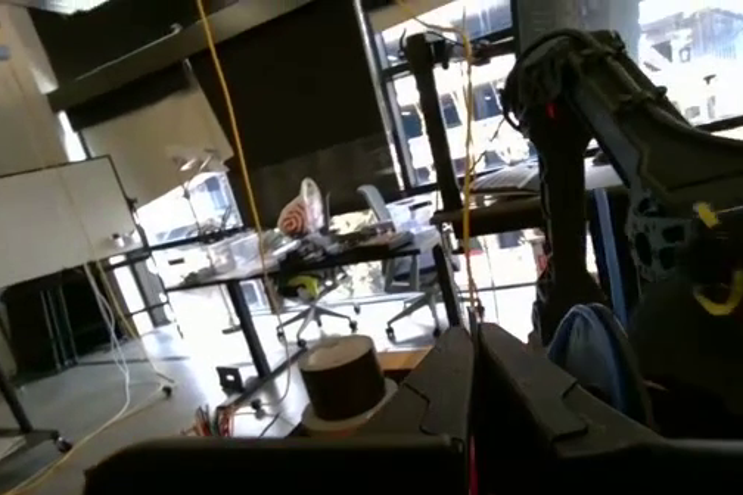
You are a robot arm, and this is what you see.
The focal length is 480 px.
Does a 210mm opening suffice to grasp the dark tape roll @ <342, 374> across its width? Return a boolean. true
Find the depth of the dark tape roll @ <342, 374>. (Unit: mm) roughly 600mm
